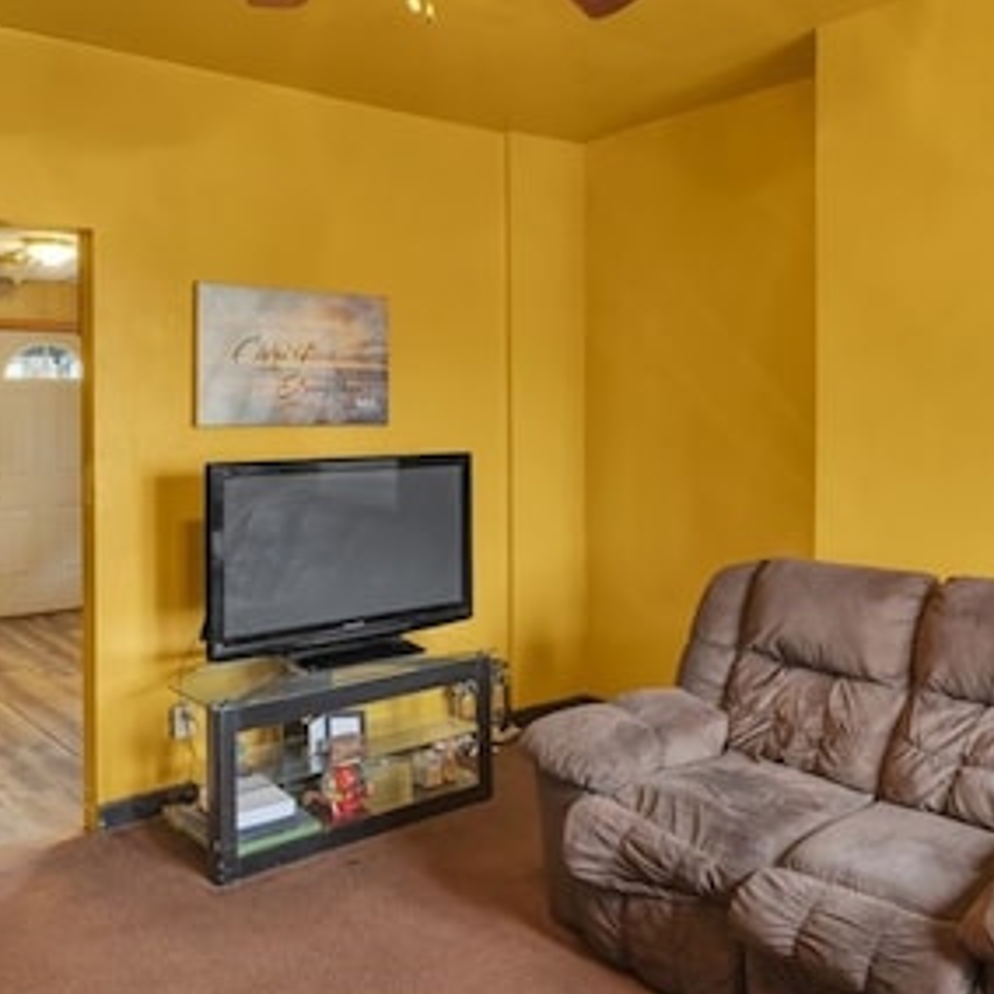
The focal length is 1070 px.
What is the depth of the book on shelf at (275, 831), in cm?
338.9
